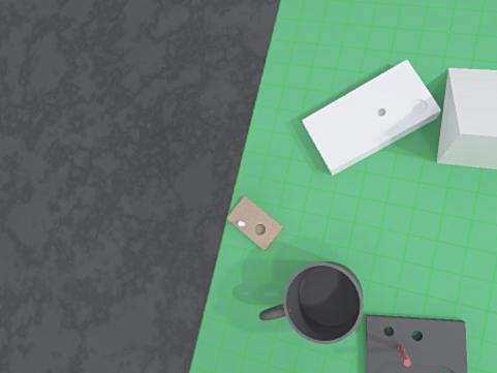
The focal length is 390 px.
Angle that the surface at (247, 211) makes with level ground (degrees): 0
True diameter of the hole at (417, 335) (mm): 11
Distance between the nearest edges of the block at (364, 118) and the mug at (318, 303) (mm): 105
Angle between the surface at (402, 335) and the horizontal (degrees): 0
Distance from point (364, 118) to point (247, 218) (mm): 185
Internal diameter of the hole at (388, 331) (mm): 11
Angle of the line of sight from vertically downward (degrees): 19
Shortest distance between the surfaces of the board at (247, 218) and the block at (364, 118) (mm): 88
